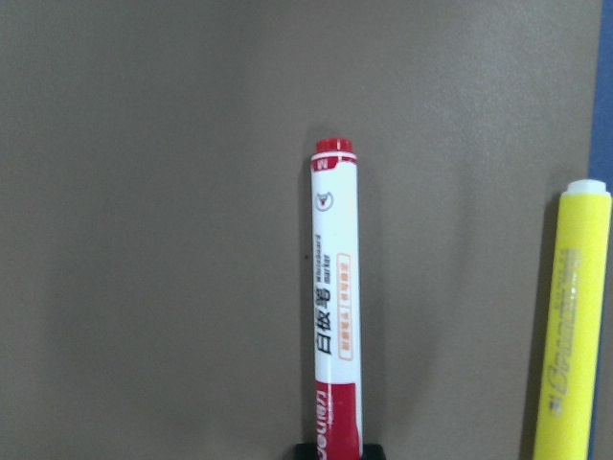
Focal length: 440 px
Depth of the red pen at (336, 306) from the viewer? -> 13.7 centimetres
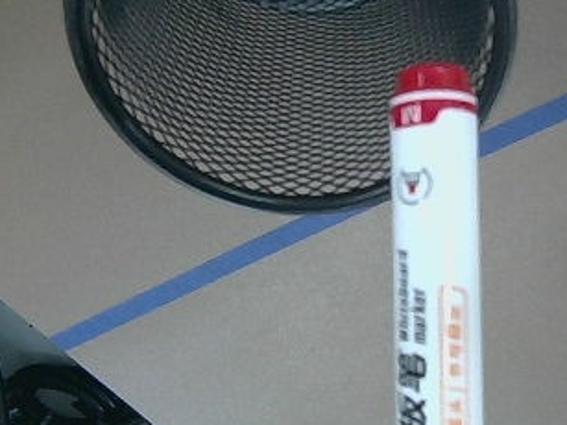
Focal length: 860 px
Depth of the surface at (381, 368) from the viewer? -> 39.8 centimetres
